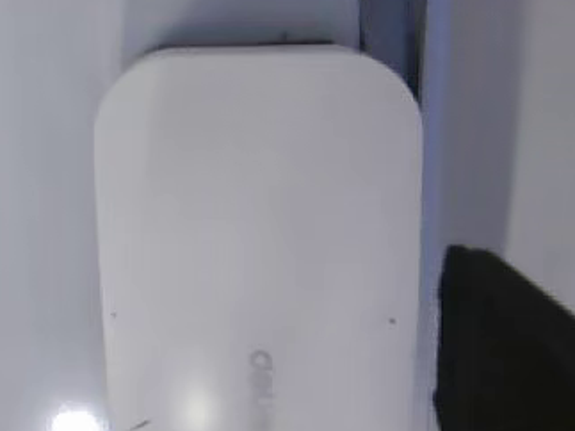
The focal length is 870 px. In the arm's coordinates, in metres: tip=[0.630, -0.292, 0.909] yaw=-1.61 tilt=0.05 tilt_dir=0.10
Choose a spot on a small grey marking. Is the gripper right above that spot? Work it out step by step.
Small grey marking: pixel (259, 365)
Going straight down, the gripper lands at: (194, 177)
Offset right in the picture ≈ 0.014 m
Offset up in the picture ≈ -0.038 m
Picture right, in the arm's axes = (cos(yaw), sin(yaw)) = (cos(-1.61), sin(-1.61)) = (-0.039, -0.999)
Picture up, in the arm's axes = (-sin(yaw), cos(yaw)) = (0.999, -0.039)
Move = offset right * picture right + offset up * picture up = 0.014 * (-0.039, -0.999) + (-0.038) * (0.999, -0.039) = (-0.039, -0.013) m
Goal = tip + move = (0.630, -0.292) + (-0.039, -0.013) = (0.591, -0.305) m
Distance to move = sqrt((-0.039)^2 + (-0.013)^2) = 0.041 m
Lined up (within 0.02 m)? 0.041 >= 0.02, so no
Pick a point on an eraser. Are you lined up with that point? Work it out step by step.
Eraser: pixel (255, 321)
Going straight down, the gripper lands at: (194, 177)
Offset right in the picture ≈ 0.012 m
Offset up in the picture ≈ -0.029 m
Picture right, in the arm's axes = (cos(yaw), sin(yaw)) = (cos(-1.61), sin(-1.61)) = (-0.039, -0.999)
Picture up, in the arm's axes = (-sin(yaw), cos(yaw)) = (0.999, -0.039)
Move = offset right * picture right + offset up * picture up = 0.012 * (-0.039, -0.999) + (-0.029) * (0.999, -0.039) = (-0.029, -0.011) m
Goal = tip + move = (0.630, -0.292) + (-0.029, -0.011) = (0.601, -0.303) m
Distance to move = sqrt((-0.029)^2 + (-0.011)^2) = 0.031 m
Lined up (within 0.02 m)? 0.031 >= 0.02, so no
